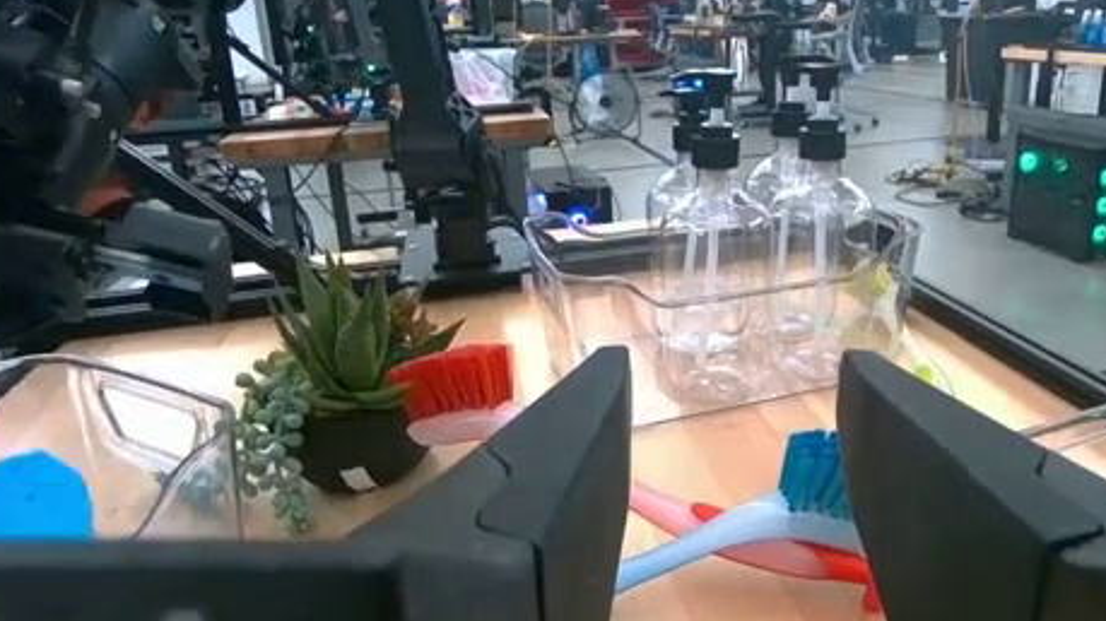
**If a pointer moved straight across the picture from right to left, would it pass the blue sponge before the red-tipped brush located at (459, 398)?**
no

**To stop the red-tipped brush located at (459, 398) from being pushed sideways into the blue sponge, which side of the red-tipped brush located at (459, 398) should a stopper go on, left or right, as the camera sees it?**
left

**If you guide a person sharing the camera's view toward the blue brush located at (801, 513) by clock directions, with 12 straight ahead, is it closer to 9 o'clock or 3 o'clock?**
3 o'clock

